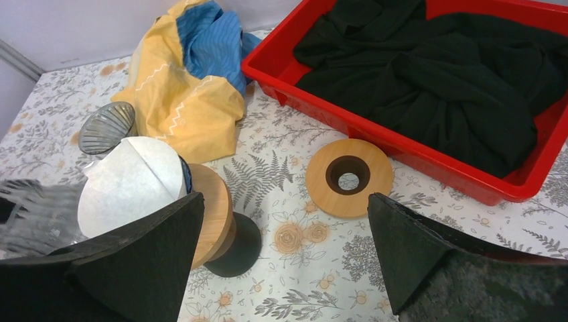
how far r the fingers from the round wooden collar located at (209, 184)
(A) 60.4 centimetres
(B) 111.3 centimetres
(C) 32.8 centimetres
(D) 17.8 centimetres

(D)

